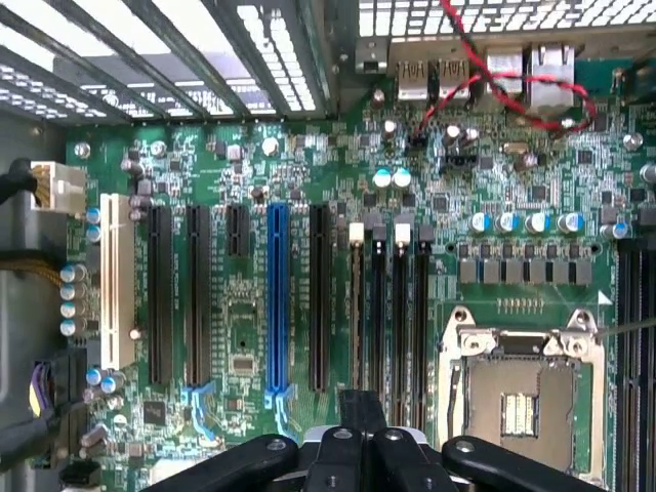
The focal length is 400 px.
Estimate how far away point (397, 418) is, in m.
0.195
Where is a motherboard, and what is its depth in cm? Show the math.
Position in the image: (279, 265)
Opposite edges: (83, 278), (618, 274)
Span in the image = √((618 - 83)² + (278 - 274)²) = 535 px
Real span ≈ 26.6 cm
Distance = focal length · real span / span in the image = 400 · 26.6 / 535 = 19.9 cm
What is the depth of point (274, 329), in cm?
19.6
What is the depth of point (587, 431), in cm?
18.9
